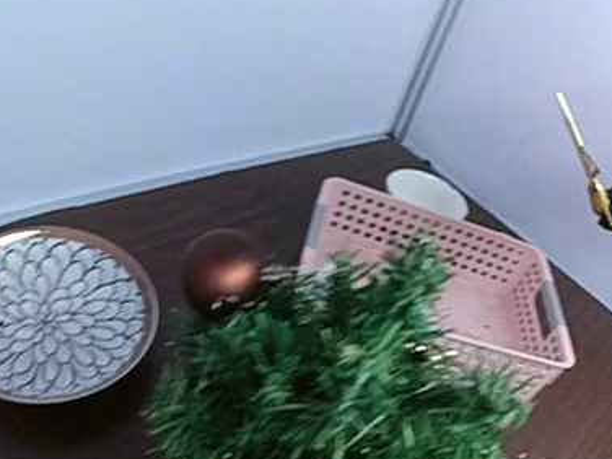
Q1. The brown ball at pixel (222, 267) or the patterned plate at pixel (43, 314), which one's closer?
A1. brown ball

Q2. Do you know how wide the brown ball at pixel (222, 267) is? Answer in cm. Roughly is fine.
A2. 4

